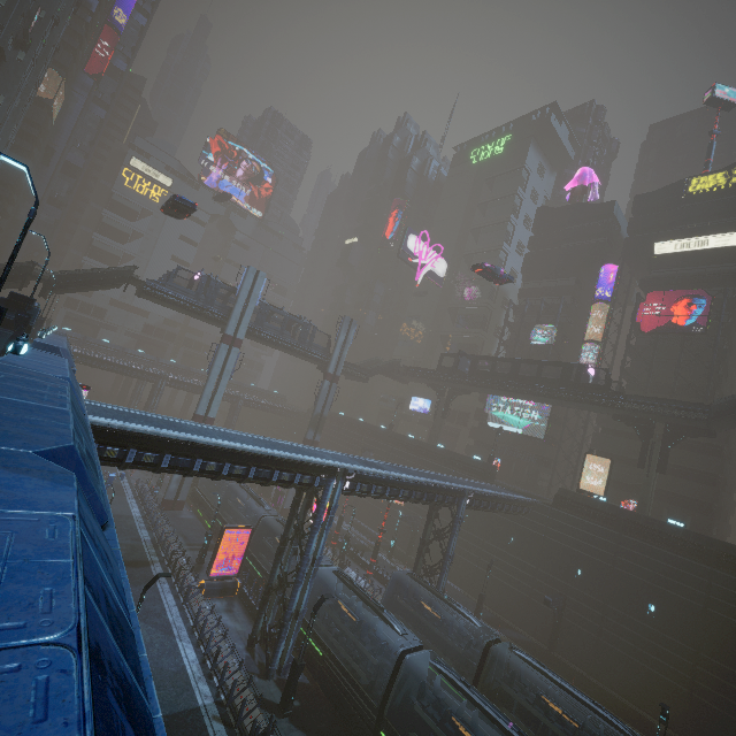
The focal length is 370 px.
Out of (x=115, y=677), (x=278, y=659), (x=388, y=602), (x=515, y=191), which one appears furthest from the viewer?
(x=515, y=191)

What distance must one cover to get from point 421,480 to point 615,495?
30.7 metres

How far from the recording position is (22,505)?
2.24 meters

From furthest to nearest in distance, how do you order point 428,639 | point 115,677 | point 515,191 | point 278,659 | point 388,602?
1. point 515,191
2. point 388,602
3. point 428,639
4. point 278,659
5. point 115,677

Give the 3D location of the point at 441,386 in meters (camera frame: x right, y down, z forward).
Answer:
(11.22, 2.91, 56.53)

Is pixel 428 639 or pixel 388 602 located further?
pixel 388 602

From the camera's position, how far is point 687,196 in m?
46.4

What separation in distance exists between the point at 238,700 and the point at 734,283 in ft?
190

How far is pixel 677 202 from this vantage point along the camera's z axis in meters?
47.4

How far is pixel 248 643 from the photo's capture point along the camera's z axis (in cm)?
2198

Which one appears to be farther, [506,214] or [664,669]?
[506,214]

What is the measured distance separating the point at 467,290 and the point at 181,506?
202 ft

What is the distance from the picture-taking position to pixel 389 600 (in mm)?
27594

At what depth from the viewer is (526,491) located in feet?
150

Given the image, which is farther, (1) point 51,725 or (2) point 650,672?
(2) point 650,672

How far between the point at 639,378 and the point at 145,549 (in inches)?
2161

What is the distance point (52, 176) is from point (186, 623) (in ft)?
301

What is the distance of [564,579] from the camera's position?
34.6 meters

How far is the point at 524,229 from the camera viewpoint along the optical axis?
7531 cm

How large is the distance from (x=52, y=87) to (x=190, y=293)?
206 ft

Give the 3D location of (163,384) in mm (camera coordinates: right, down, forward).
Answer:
(-33437, 2731, 60281)

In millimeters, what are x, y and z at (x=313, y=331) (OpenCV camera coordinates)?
(-7102, -4710, 47844)

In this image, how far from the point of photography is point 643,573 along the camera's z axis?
3052 cm
